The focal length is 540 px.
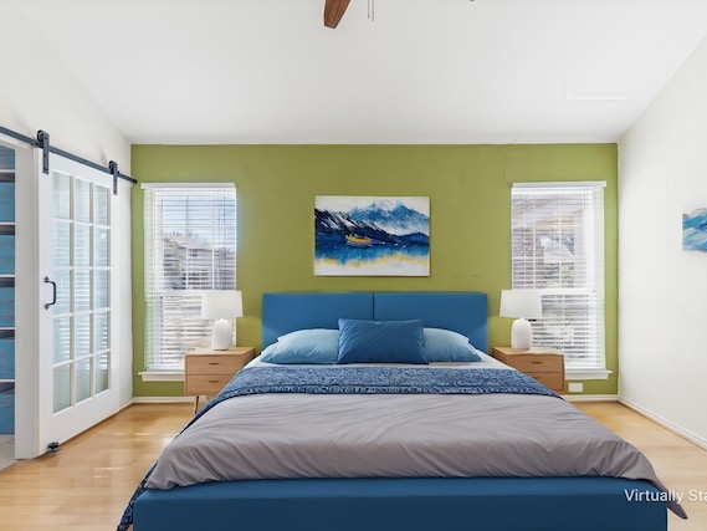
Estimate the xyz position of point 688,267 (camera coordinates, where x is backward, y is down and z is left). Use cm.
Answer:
(-378, 2, -239)

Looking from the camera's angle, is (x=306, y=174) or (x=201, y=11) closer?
(x=201, y=11)

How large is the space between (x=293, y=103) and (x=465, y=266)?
204 cm

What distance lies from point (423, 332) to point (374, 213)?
124cm

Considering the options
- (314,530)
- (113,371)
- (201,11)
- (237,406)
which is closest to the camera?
(314,530)

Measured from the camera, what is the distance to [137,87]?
163 inches

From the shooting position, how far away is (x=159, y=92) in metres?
4.19

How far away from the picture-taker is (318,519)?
2.14m

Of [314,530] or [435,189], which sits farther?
[435,189]

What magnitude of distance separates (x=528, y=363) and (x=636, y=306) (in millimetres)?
1098

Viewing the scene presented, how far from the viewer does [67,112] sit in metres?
3.94

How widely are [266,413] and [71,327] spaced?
2098 mm

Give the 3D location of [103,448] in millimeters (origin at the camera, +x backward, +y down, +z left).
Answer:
(-3735, 1248, 1705)

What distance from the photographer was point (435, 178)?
15.9 feet

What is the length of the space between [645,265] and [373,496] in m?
3.35

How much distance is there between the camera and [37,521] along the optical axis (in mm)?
2636

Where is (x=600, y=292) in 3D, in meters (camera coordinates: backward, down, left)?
(-4.85, 0.25, -2.25)

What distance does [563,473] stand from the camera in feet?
7.30

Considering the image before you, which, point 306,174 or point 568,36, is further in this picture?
point 306,174

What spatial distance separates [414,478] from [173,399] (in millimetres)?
3284

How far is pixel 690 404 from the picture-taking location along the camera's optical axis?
375 cm

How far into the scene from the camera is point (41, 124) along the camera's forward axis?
3.64 meters

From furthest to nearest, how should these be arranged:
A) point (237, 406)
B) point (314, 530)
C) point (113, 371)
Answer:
point (113, 371) > point (237, 406) > point (314, 530)
